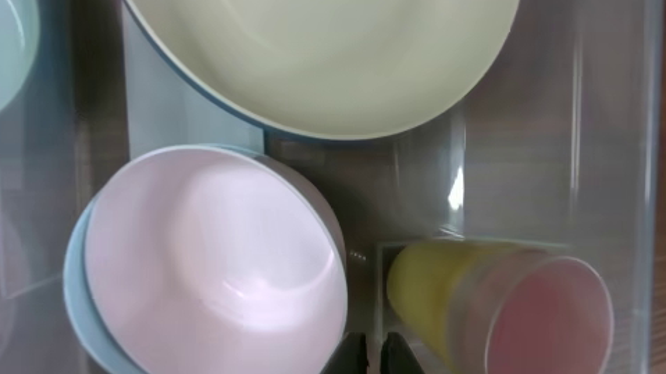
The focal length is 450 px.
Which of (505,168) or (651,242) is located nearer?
(505,168)

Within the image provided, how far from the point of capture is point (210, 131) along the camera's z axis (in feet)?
0.86

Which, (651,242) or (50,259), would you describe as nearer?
(50,259)

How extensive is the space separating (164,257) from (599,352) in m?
0.22

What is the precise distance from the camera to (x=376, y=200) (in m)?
0.30

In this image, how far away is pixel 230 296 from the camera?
252 mm

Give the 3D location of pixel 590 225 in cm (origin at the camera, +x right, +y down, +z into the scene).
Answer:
(21.6, 3.3, 35.8)

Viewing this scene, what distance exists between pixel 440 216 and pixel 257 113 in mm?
159

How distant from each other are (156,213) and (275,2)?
127mm

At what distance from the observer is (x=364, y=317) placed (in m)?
0.30

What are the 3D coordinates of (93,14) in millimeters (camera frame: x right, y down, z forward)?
(-122, -89, 246)

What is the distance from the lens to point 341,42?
0.26 metres

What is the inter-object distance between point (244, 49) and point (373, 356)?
8.22 inches

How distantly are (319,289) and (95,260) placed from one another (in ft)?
0.34

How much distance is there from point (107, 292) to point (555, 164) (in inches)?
12.39

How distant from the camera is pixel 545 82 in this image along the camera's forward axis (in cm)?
33.9

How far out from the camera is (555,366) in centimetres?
19.2

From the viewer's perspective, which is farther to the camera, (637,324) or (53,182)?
(637,324)

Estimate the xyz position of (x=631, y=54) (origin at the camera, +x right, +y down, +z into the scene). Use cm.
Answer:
(25.9, -11.5, 36.7)

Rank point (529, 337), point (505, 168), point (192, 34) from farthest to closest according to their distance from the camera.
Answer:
1. point (505, 168)
2. point (192, 34)
3. point (529, 337)

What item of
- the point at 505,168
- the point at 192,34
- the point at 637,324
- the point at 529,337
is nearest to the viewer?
the point at 529,337

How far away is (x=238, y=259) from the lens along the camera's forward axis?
0.812ft

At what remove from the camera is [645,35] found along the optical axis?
1.220 feet
